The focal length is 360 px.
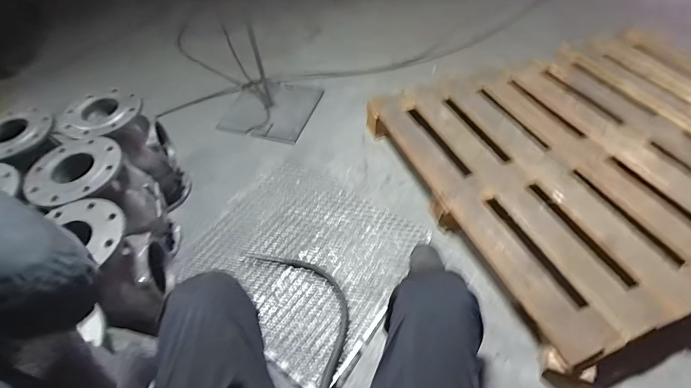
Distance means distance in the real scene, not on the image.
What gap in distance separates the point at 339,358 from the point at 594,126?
110.6 cm

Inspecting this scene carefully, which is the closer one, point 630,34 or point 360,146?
point 360,146

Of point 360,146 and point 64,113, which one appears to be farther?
point 360,146

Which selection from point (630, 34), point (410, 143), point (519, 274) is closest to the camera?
point (519, 274)

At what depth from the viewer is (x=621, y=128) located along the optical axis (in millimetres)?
1206

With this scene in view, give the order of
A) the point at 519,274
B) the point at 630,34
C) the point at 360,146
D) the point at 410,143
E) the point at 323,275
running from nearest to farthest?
1. the point at 519,274
2. the point at 323,275
3. the point at 410,143
4. the point at 360,146
5. the point at 630,34

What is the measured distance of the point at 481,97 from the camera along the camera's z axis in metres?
1.324

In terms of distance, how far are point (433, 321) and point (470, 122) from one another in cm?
92.7

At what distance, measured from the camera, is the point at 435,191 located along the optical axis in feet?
3.555

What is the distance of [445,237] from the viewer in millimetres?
1104

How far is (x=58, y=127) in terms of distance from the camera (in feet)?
3.168

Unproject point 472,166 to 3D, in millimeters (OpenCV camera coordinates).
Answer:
(398, -88, 1144)

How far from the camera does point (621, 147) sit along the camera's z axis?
115.3 centimetres

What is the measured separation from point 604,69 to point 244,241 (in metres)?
1.449

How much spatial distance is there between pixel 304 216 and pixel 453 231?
0.471 meters

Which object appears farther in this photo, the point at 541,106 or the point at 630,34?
the point at 630,34

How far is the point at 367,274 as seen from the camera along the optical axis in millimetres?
1056

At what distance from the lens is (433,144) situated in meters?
1.223

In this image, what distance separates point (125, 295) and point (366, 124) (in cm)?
97.5

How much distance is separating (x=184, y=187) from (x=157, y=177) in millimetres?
145

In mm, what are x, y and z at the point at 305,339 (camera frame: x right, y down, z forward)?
(-102, 375, 939)

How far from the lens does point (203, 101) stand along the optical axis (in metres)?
1.565

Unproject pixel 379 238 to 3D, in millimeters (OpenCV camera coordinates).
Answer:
(106, 137, 1128)
